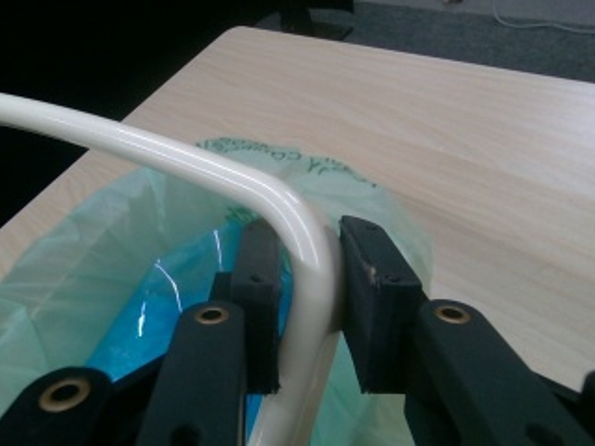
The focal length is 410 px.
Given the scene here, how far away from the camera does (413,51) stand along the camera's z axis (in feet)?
4.91

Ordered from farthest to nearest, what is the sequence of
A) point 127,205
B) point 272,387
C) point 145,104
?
point 145,104 → point 127,205 → point 272,387

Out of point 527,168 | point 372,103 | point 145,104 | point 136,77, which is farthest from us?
point 136,77

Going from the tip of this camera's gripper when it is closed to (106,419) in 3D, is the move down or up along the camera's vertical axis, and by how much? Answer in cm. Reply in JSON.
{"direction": "down", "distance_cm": 2.0}

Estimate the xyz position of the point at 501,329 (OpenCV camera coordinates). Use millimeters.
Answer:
(129, 68, 265)

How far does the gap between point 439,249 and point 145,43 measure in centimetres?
116.3

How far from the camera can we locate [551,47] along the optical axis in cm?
132.8

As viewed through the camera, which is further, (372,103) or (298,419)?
(372,103)

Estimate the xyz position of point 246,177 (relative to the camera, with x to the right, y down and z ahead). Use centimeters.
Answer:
(-1.2, -1.1, 9.7)

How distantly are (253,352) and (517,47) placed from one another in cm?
160.2

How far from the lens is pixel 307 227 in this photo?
0.295 feet

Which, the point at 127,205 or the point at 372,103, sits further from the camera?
the point at 372,103

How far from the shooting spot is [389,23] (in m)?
1.64

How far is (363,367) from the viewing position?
0.08 m

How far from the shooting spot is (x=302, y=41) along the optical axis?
53.1 centimetres

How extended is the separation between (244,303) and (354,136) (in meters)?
0.35

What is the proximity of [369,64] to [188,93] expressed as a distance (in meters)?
0.24

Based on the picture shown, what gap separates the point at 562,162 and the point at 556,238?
0.234ft

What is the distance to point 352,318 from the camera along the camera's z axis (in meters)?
0.09

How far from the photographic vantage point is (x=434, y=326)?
0.07m

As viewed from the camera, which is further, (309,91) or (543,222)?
(309,91)

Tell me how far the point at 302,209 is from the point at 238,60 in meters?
0.51

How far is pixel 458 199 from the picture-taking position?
1.081 feet

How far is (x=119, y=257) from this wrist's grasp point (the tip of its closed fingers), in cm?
14.9

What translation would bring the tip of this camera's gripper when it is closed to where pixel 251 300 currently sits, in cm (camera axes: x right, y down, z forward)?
(-1.0, 0.7, -4.0)

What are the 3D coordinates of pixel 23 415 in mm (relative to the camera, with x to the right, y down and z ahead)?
(-35, 24, 49)

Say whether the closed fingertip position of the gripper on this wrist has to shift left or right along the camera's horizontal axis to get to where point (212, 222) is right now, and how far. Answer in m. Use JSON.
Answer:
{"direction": "left", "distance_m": 0.049}
